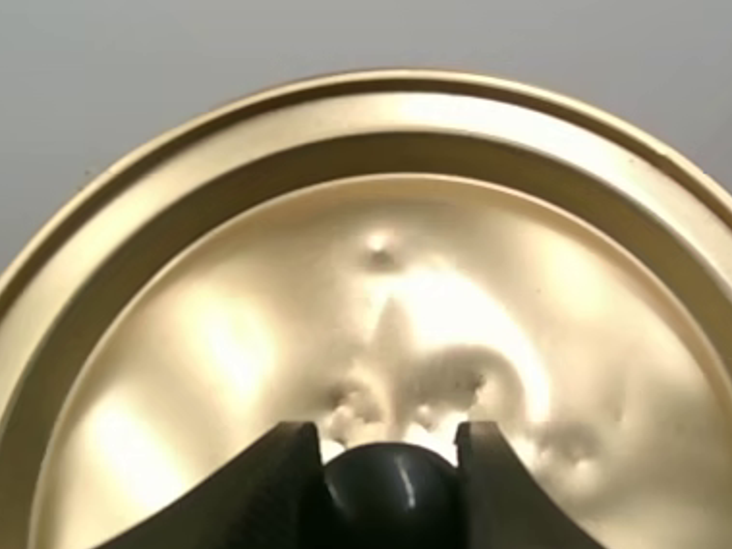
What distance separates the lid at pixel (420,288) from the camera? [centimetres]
Maybe 15.4 cm.

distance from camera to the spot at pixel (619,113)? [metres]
Its depth is about 0.453 m.

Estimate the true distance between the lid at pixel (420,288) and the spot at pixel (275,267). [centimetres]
3.0 cm

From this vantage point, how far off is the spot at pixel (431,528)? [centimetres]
11.3 cm from the camera.

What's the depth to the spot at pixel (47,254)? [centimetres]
Maybe 15.2 cm.

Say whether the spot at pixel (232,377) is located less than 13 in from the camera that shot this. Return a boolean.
true

